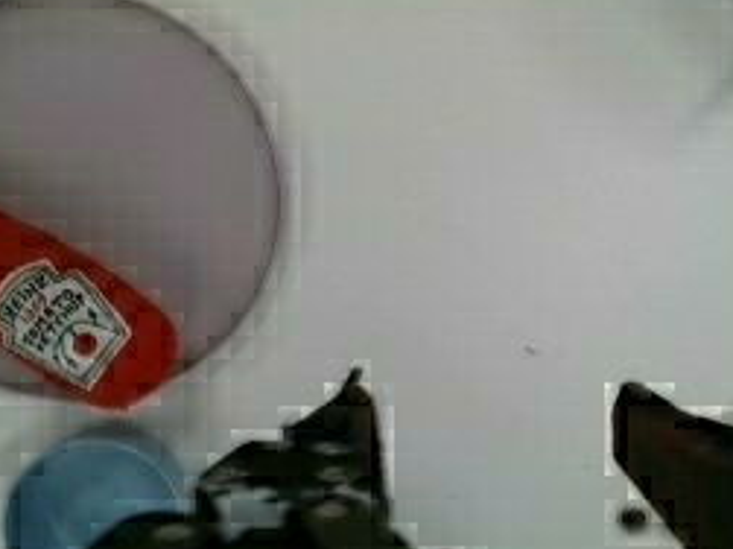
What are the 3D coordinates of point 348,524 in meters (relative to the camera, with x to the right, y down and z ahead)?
(-0.002, 0.030, 0.107)

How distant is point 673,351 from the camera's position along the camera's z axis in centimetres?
57.0

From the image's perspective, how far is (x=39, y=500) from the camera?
52.3 centimetres

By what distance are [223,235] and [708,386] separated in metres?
0.314

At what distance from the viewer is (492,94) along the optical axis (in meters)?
0.559

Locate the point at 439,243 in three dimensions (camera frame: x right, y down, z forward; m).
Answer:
(0.045, -0.019, 0.559)

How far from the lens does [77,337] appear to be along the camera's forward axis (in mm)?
483

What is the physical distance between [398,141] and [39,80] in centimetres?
21.6

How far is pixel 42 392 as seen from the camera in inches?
21.29

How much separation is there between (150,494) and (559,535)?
0.816 feet

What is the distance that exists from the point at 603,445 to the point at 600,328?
0.072m

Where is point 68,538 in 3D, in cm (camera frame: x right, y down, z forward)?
(-17.2, 15.2, 51.7)

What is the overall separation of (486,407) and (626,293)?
11.2 centimetres

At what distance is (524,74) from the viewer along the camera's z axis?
0.561m

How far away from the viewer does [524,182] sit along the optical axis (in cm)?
56.2

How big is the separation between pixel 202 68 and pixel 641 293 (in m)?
0.301

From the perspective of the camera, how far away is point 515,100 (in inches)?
22.06

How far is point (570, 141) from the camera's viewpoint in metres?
0.563
